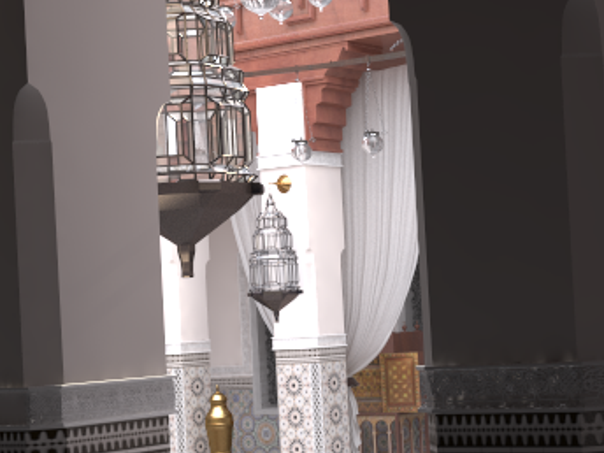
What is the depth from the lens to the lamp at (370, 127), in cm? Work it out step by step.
Opposite edges: (371, 67), (374, 156)
Real span parallel to the image plane ≈ 32.3 cm
Apparent span = √((374 − 371)² + (156 − 67)²) = 89 px
Focal length ≈ 1560 px
Distance from the camera = focal length × real span ÷ apparent span = 1560 × 32.3 ÷ 89 = 566.2 cm
